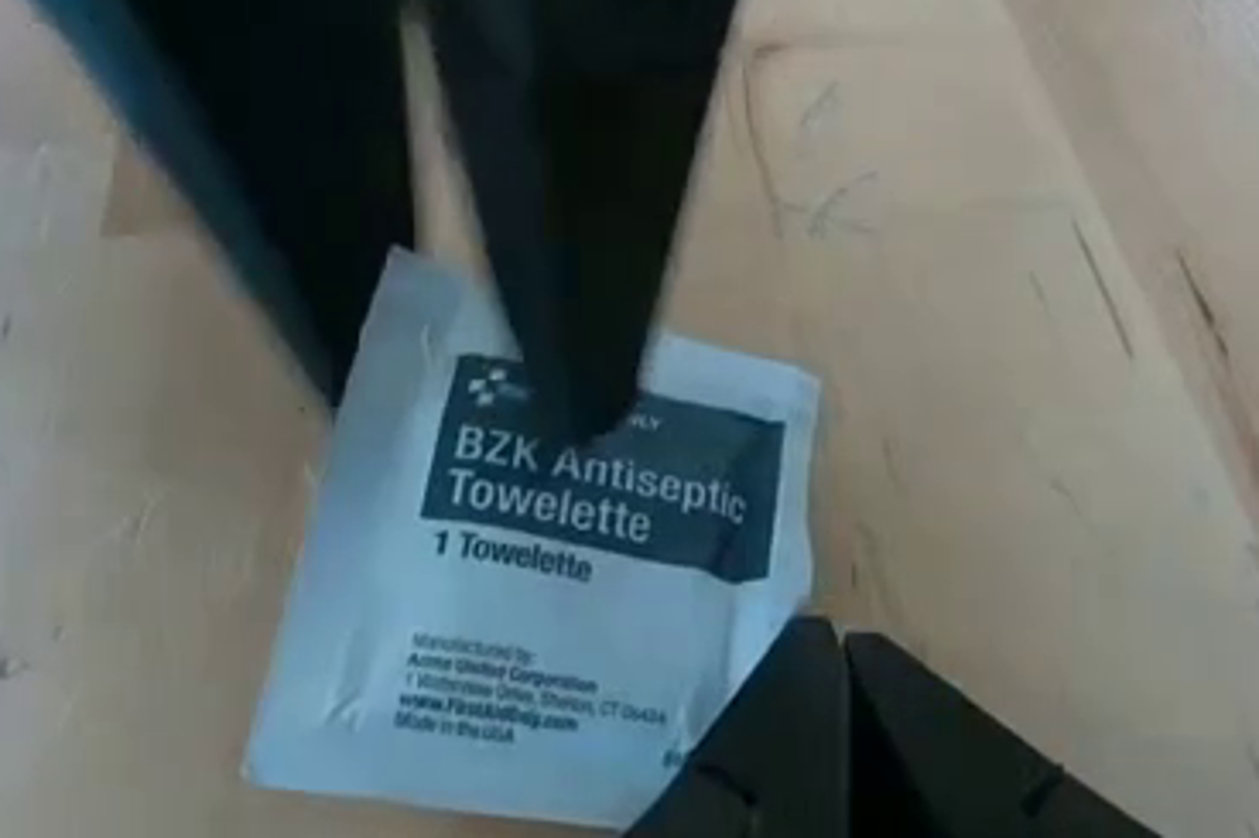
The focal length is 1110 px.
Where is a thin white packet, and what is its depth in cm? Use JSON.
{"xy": [549, 590], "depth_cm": 10.1}
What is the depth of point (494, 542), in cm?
10.1
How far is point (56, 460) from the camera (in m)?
0.107
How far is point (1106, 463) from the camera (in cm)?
11.3
